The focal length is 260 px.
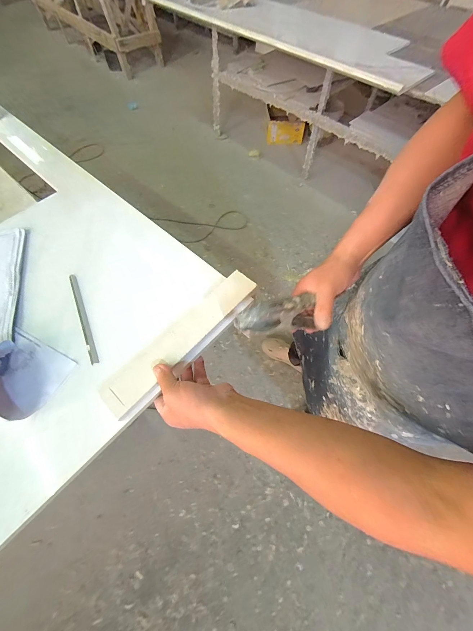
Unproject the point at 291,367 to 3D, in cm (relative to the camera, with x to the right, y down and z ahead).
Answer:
(28.3, 26.8, 133.1)

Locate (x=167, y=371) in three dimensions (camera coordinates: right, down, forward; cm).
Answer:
(-9.8, 8.0, 36.3)

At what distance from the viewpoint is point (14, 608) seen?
2.817 feet

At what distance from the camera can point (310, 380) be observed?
84.6 centimetres

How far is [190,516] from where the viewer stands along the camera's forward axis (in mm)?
1026

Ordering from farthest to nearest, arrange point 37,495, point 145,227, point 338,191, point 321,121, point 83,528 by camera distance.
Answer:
1. point 338,191
2. point 321,121
3. point 83,528
4. point 145,227
5. point 37,495

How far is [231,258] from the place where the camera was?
1.673 m

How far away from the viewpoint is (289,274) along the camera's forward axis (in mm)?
1597

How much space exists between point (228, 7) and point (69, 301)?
2250 millimetres

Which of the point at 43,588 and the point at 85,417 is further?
the point at 43,588

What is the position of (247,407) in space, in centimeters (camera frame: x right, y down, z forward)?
(1.3, 11.4, 31.9)

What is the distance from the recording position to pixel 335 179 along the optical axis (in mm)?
2062

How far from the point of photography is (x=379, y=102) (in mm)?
2075

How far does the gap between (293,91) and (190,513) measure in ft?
8.457

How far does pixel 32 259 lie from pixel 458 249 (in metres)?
0.660

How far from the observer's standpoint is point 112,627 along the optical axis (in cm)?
87.5

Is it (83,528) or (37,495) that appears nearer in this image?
(37,495)

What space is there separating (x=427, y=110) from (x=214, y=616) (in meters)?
2.718

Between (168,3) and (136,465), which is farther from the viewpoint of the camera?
(168,3)

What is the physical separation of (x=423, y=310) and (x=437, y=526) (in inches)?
6.96

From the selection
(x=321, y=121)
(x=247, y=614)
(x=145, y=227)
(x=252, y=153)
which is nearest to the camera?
(x=145, y=227)

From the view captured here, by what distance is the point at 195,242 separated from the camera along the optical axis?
175.9cm

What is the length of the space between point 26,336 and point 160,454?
3.046 feet
